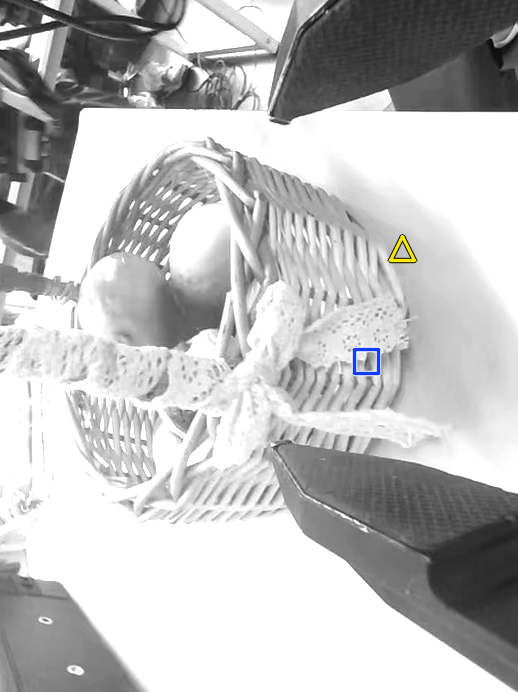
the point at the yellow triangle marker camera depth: 22.8 centimeters
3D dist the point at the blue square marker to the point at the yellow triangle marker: 6.8 centimeters
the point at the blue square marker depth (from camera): 19.7 centimeters
